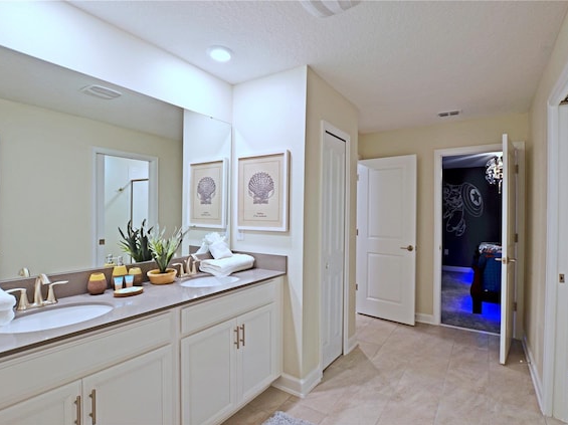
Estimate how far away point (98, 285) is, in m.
1.648
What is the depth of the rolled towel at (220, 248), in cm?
235.2
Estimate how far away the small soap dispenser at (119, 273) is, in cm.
179.0
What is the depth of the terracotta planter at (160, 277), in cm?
192.3
